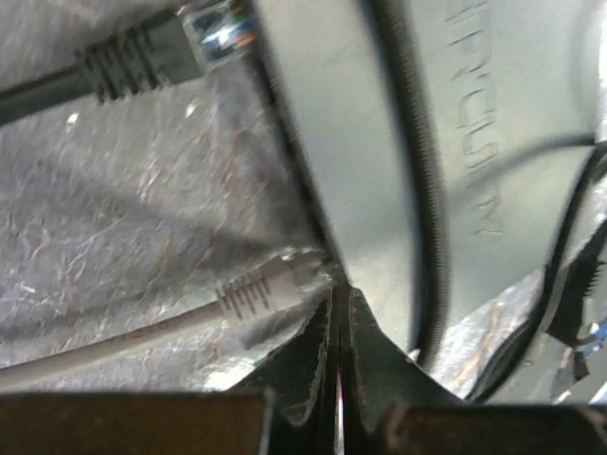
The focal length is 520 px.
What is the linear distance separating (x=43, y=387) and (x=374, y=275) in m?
0.096

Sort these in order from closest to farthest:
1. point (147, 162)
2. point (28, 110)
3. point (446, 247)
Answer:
point (28, 110) < point (147, 162) < point (446, 247)

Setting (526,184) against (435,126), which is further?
(526,184)

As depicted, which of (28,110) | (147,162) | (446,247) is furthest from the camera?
(446,247)

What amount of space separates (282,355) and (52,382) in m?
0.087

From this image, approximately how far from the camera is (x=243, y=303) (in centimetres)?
14.8

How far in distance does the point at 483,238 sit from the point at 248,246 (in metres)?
0.075

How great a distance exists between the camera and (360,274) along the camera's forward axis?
14.8 cm

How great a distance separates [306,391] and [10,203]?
8.6 centimetres

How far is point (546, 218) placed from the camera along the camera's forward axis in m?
0.185

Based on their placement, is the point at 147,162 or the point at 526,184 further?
the point at 526,184

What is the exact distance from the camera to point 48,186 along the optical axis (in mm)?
125

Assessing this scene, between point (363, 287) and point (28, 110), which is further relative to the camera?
point (363, 287)

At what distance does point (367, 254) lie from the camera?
0.145 metres

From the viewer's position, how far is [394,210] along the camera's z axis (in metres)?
0.142

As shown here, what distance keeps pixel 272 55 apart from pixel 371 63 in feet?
0.078

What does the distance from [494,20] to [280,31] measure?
0.191 ft

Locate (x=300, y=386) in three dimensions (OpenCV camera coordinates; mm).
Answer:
(0, 24, 80)

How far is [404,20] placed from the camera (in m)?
0.114

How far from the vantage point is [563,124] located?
164 millimetres

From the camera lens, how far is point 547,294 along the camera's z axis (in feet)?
0.806

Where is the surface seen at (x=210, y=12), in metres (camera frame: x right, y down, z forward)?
(-0.018, -0.043, 0.106)

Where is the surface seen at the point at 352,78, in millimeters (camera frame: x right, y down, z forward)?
(11, -34, 117)
